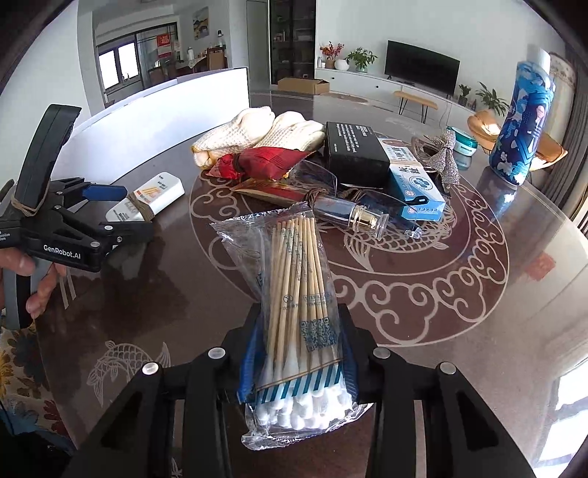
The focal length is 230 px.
Q1. Distance of the black box located at (x=355, y=149) from the lens in cm? Answer in JSON.
A1. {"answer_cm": 19.4}

Q2. Depth-wise, the blue-and-white box located at (x=415, y=184) or the table located at (x=423, y=279): which comes first? Answer in JSON.
A2. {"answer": "table"}

Q3. farther from camera: the gold-capped bottle located at (x=353, y=217) than the spot at pixel (x=341, y=159)? Answer in JSON.
A3. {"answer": false}

Q4. What is the distance between the camera and the spot at pixel (x=316, y=381) in cm? Answer in JSON.
A4. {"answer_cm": 8.1}

Q5. The spot at pixel (x=336, y=387) — depth in cm? Answer in JSON.
A5. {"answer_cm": 8.0}

Q6. What's the distance to the spot at pixel (x=283, y=172) from the camera position in cm? Answer in JSON.
A6. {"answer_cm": 15.9}

Q7. I need to know: is the spot at pixel (x=433, y=231) over 35 cm from the camera? Answer in JSON.
A7. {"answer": false}

